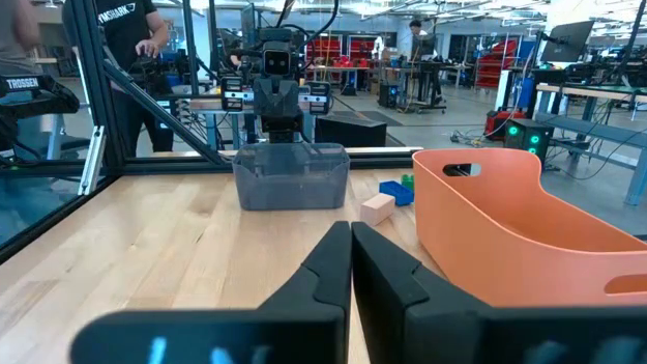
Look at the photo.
Input: Between the point at (193, 80) and the point at (434, 30), which is at greater depth?
Output: The point at (434, 30).
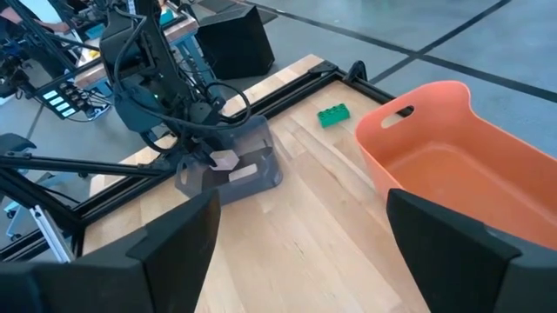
Input: Between the point at (243, 134) and the point at (437, 243), which is at greater depth?
Output: The point at (243, 134).
